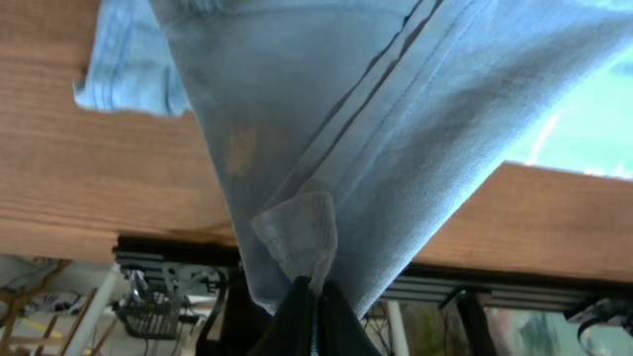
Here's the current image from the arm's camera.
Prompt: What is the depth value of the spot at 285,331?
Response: About 6.2 centimetres

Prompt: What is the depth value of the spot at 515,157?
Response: About 25.7 centimetres

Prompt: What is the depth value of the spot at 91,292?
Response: About 195.6 centimetres

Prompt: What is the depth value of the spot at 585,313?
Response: About 40.5 centimetres

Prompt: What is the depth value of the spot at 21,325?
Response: About 212.8 centimetres

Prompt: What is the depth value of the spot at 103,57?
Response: About 18.1 centimetres

